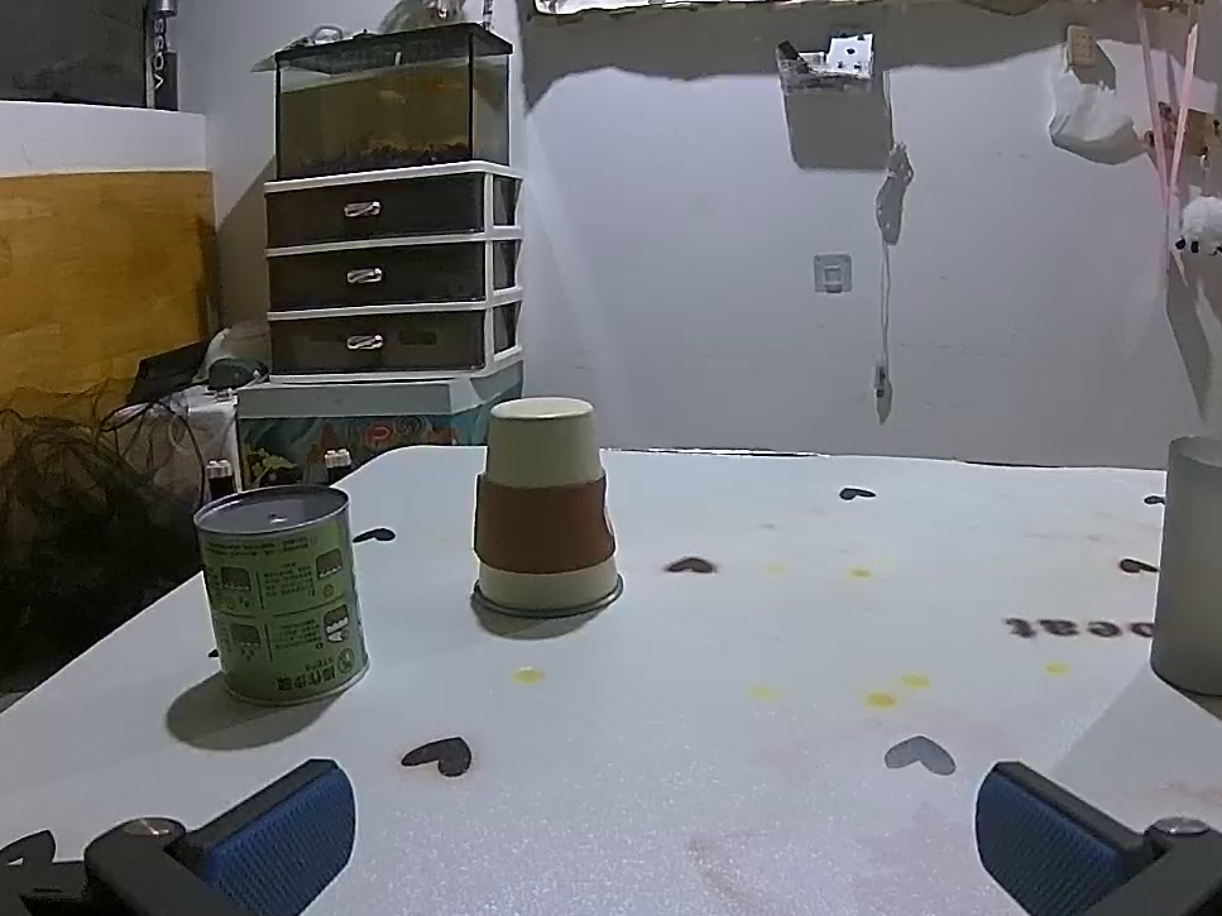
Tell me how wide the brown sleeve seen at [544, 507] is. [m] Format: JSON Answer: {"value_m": 0.044}
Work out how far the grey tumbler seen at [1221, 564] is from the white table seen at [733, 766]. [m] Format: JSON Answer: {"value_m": 0.236}
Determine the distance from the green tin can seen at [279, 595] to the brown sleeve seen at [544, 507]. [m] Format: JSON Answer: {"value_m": 0.150}
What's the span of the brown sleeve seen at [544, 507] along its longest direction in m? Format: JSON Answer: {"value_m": 0.071}
